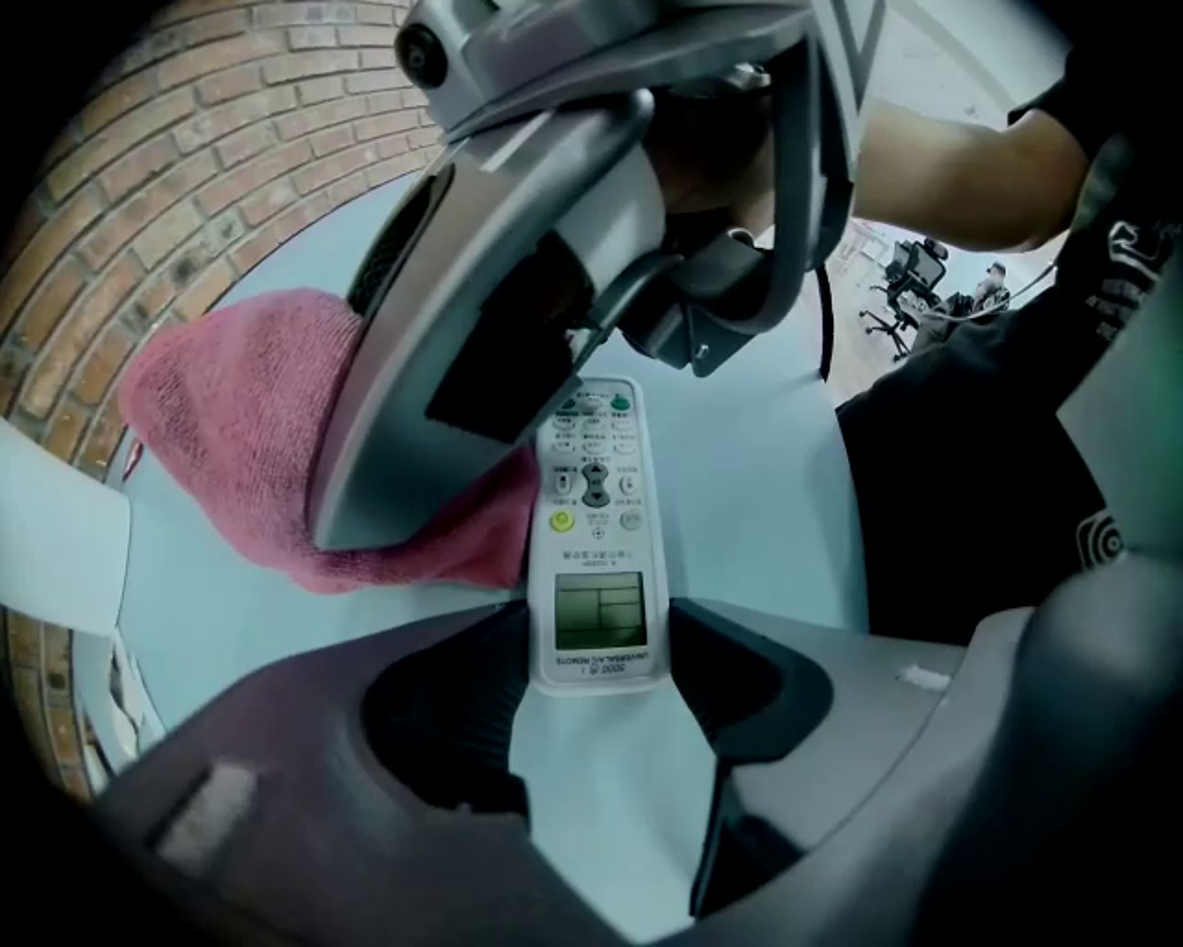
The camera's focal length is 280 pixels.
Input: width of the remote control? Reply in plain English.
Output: The remote control has a width of 3.6 cm.
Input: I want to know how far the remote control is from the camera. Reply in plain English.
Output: Along the camera's viewing axis, the remote control is 7.7 cm out.
